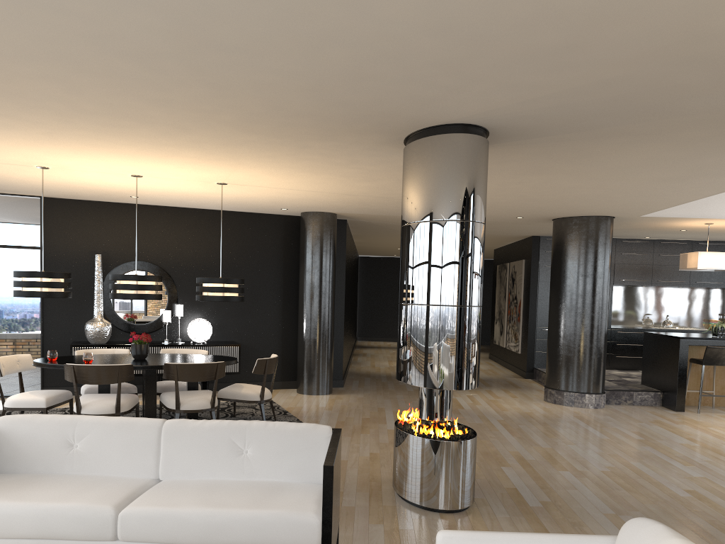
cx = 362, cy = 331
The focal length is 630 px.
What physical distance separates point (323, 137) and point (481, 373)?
8.61 m

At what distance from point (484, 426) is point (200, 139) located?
4592mm

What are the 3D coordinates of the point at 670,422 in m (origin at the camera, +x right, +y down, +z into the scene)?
(3.98, 1.17, 8.09)

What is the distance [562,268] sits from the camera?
911 centimetres

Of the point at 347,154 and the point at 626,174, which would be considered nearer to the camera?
the point at 347,154

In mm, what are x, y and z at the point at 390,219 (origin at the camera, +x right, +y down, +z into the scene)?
(444, -1787, 9916)

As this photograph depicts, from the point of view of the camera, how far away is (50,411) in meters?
7.56

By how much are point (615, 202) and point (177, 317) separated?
619 centimetres

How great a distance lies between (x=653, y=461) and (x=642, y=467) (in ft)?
1.06

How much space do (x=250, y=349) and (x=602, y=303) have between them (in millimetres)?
5256

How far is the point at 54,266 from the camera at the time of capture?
8601 millimetres

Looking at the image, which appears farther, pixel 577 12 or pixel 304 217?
pixel 304 217

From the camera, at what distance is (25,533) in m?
2.94

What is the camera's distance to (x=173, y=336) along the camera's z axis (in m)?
9.24

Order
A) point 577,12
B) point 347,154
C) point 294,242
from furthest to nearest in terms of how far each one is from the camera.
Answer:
point 294,242 → point 347,154 → point 577,12

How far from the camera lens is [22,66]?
3.41 metres

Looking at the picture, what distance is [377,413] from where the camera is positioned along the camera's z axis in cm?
814

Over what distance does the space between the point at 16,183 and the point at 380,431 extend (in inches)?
204

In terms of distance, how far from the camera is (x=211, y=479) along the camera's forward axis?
11.5ft

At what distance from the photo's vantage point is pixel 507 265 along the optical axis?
13.8m

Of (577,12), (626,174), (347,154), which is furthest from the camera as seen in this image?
(626,174)

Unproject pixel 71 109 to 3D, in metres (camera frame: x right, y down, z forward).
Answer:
(-1.96, -1.50, 4.22)

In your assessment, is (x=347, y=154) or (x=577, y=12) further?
(x=347, y=154)
